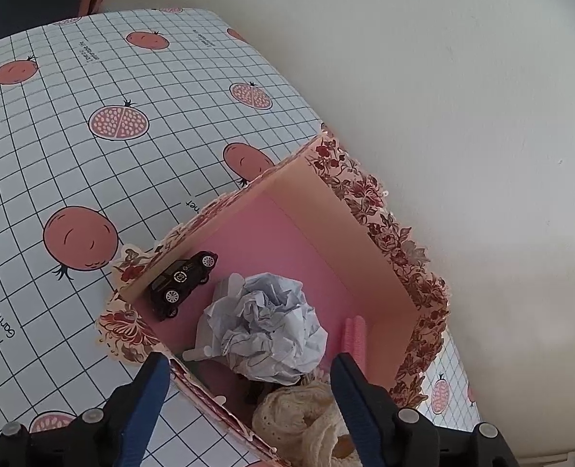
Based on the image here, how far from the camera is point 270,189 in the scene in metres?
0.344

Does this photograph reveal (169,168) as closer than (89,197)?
No

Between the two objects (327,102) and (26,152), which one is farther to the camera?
(327,102)

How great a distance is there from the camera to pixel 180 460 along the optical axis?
0.592ft

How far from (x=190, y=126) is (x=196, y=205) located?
11.5cm

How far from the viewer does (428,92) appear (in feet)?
1.380

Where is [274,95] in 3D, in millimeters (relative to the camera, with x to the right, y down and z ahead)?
(-16, -235, 463)

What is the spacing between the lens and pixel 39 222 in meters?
0.196

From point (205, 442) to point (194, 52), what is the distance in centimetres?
53.7

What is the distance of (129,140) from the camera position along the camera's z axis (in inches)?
11.06

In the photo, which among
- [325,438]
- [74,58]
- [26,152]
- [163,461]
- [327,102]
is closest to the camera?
[325,438]

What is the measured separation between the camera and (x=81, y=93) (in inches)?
10.63

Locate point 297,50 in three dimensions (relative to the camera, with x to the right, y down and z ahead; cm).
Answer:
(3.3, -37.9, 52.6)

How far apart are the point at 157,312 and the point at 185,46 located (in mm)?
437

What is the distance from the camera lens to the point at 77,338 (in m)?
0.180

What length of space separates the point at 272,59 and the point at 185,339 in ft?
1.909

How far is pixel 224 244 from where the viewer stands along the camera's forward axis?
290 millimetres

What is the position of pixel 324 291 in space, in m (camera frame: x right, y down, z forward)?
(0.044, 0.067, 0.339)

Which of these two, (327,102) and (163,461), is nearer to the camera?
(163,461)

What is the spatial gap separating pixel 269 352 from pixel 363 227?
18.5 centimetres

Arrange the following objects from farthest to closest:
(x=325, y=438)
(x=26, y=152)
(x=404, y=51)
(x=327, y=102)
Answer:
(x=327, y=102), (x=404, y=51), (x=26, y=152), (x=325, y=438)

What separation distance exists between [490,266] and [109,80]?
26.48 inches

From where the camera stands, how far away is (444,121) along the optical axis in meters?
0.425
